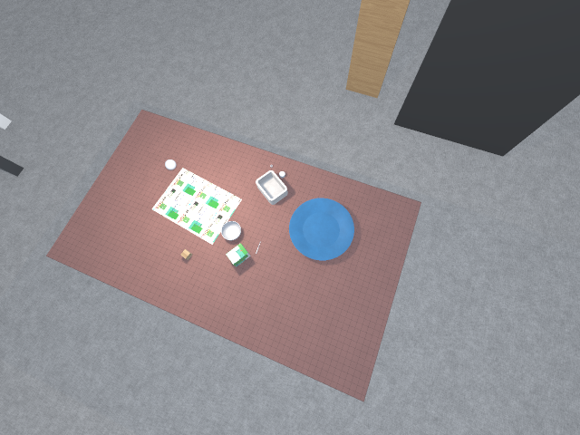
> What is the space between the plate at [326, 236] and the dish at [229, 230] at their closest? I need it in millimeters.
180 millimetres
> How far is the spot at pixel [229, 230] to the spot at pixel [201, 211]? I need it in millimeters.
143 millimetres
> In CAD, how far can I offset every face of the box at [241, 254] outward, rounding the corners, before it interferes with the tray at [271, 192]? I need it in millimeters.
194 millimetres
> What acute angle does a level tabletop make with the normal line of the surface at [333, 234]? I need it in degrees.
89 degrees
